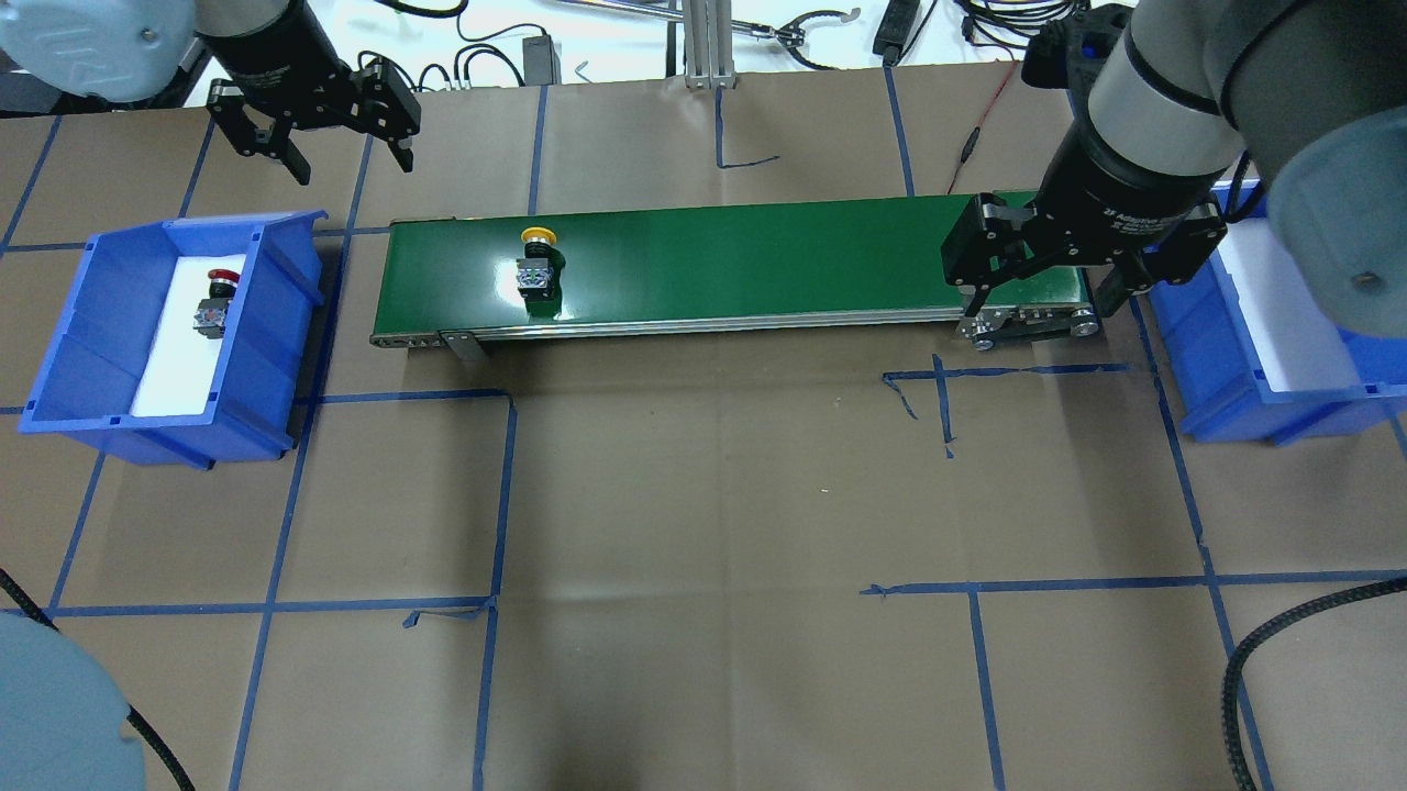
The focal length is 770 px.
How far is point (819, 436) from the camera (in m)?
0.85
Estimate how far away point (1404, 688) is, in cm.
71.9
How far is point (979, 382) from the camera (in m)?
0.87
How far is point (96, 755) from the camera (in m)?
0.24
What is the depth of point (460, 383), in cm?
90.6
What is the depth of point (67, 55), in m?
0.37
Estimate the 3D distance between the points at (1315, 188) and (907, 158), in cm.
80.3
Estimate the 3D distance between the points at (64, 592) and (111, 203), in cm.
53.6
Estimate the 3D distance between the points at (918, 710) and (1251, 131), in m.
0.61
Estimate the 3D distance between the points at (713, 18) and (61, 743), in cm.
95.8
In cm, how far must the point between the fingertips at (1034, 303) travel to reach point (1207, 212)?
11.9
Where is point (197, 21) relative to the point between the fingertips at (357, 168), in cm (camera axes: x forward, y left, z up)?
-18.3, 2.0, 4.1
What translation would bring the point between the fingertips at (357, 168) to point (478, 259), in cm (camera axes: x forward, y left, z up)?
22.0, -4.1, -4.2
